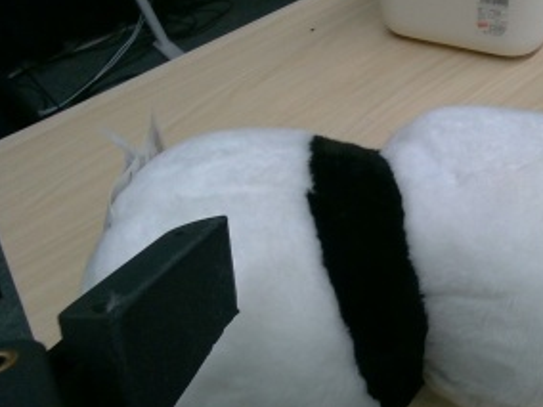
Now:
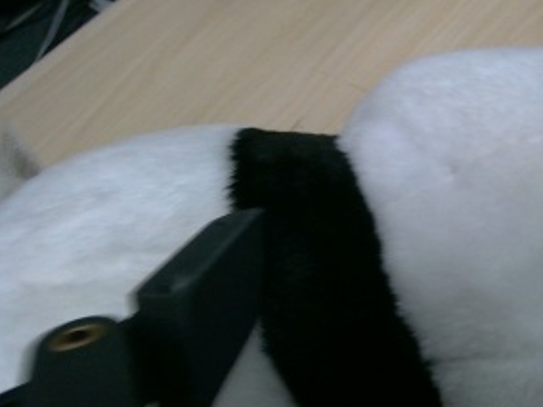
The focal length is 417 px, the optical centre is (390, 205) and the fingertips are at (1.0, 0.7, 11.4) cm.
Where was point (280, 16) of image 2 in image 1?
[340, 74]
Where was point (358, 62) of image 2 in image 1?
[398, 115]
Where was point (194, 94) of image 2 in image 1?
[262, 119]
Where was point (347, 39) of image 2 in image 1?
[391, 98]
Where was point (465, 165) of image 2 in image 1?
[465, 174]
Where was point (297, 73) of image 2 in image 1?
[349, 116]
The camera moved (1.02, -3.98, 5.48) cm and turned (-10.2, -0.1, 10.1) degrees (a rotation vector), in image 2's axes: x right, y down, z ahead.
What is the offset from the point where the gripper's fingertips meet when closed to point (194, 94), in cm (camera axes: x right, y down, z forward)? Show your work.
Match in image 1: (262, 119)
Lens distortion: small
Without the rotation = (262, 119) rotated by (10.2, 0.1, -10.1) degrees = (236, 64)
Shift in x = 236 - 194 = 42 px
Pixels from centre = 236 - 390 = -154 px
Depth = (focal length · move right - pixels from centre · move ahead) / shift = (417 · 1.02 - (-154) · 5.48) / 42 = (425.34 - (-843.92)) / 42 = 1269.26 / 42 = 30.2 cm
Right of the camera = (x - centre x) · depth / focal length = (194 - 390) · 30.2 / 417 = -14.2 cm
Down from the camera = (y - centre y) · depth / focal length = (94 - 205) · 30.2 / 417 = -8.0 cm
From the fingertips = (right, down, depth) - fingertips = (-14.2, -8.0, 30.2) - (1.0, 0.7, 11.4) = (-15.2, -8.7, 18.8) cm
Would closing now pinch that exact spot? no
